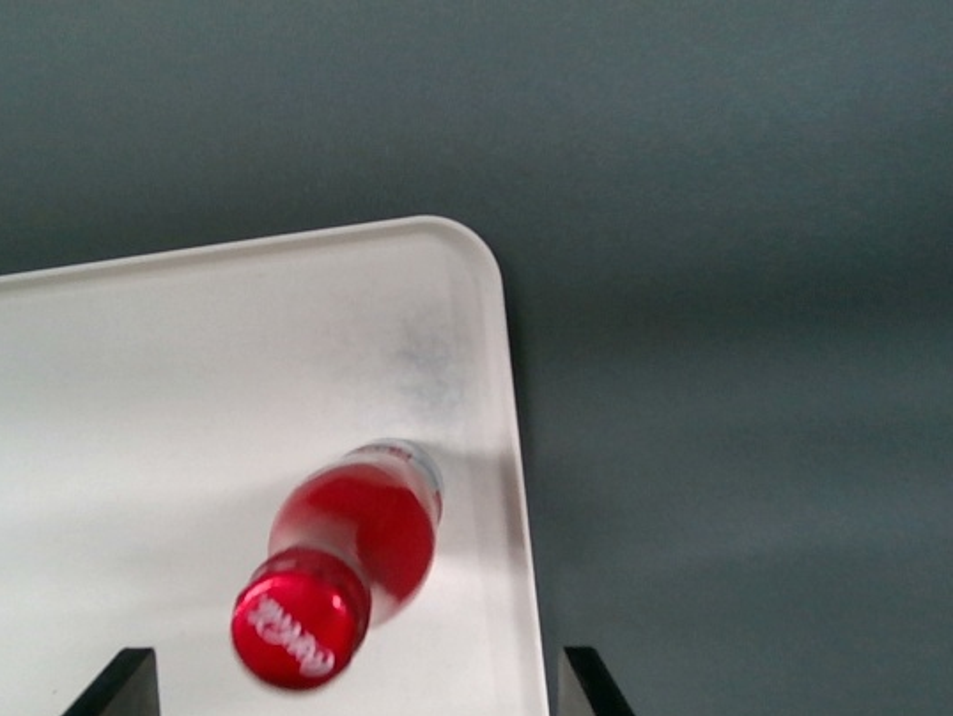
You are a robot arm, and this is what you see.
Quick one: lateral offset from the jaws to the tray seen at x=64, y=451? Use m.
left 0.151

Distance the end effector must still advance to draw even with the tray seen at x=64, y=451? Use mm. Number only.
177

